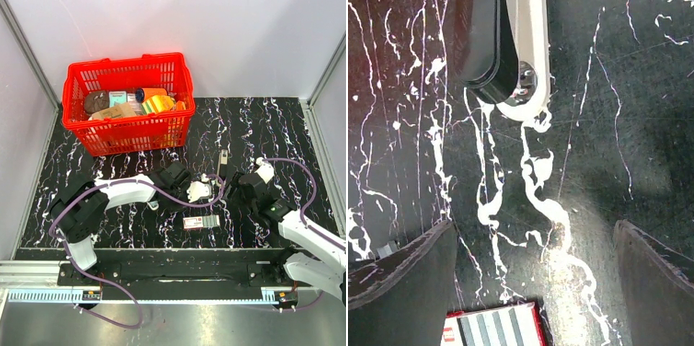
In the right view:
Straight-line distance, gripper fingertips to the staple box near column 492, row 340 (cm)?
13.3 centimeters.
